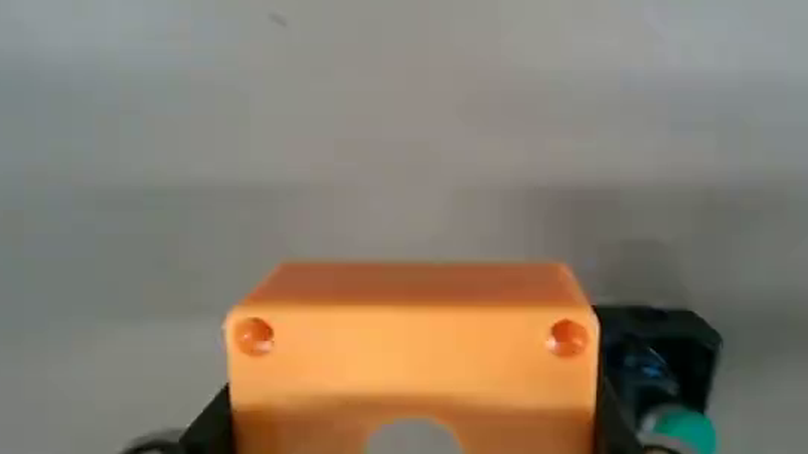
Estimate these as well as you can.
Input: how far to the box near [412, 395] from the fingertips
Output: 4.0 cm.
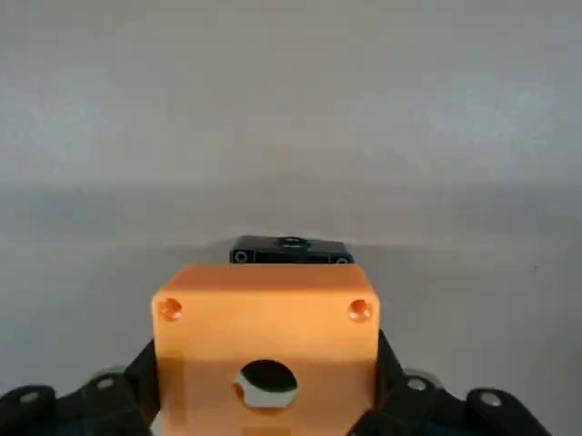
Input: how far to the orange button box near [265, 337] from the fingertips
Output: 4.1 cm.
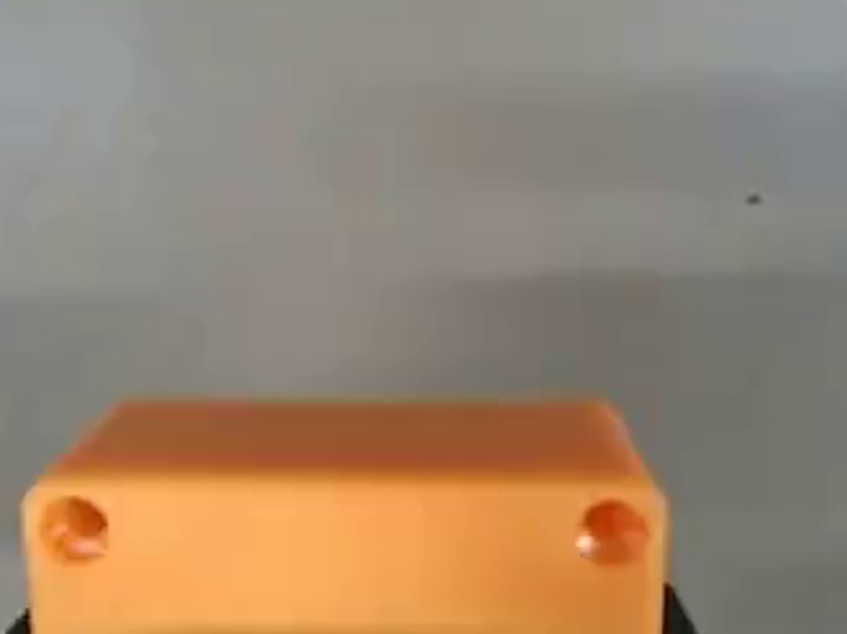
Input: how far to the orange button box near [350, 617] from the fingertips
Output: 4.0 cm.
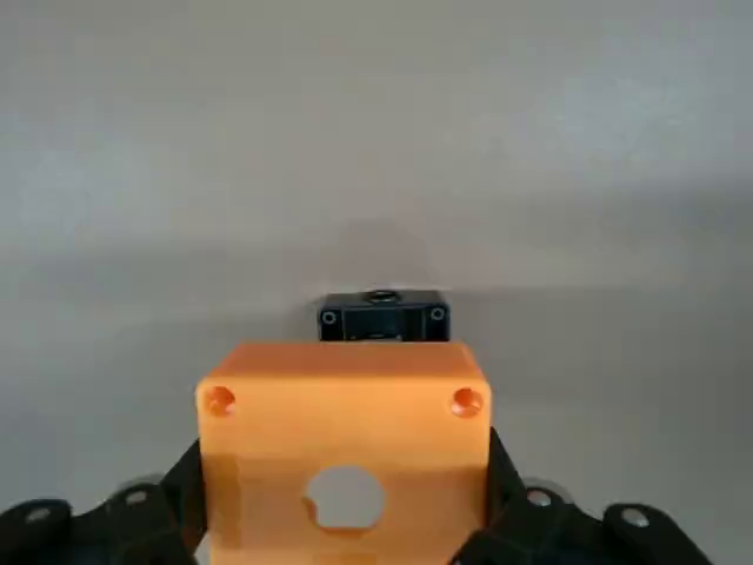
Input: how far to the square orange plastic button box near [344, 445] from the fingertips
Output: 4.0 cm.
